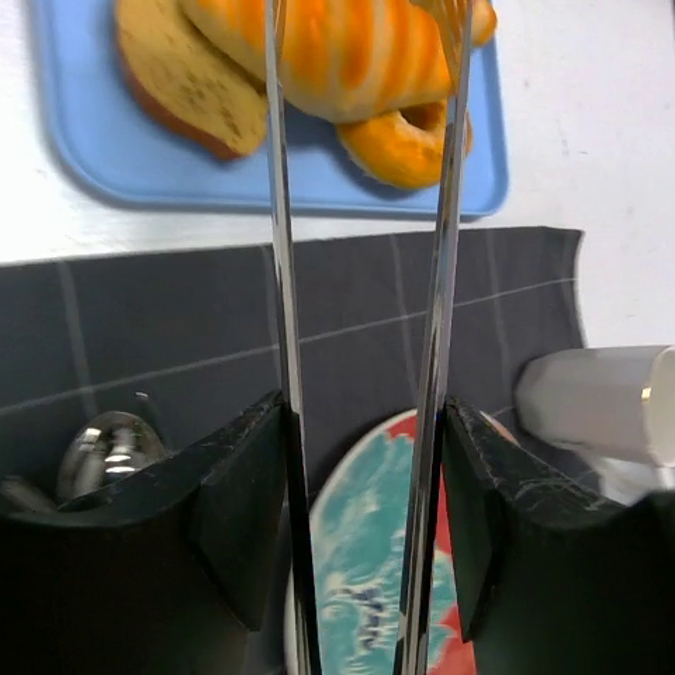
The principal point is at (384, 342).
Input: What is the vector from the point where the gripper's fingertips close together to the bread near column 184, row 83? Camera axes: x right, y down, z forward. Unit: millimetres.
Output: (-86, -136, 103)
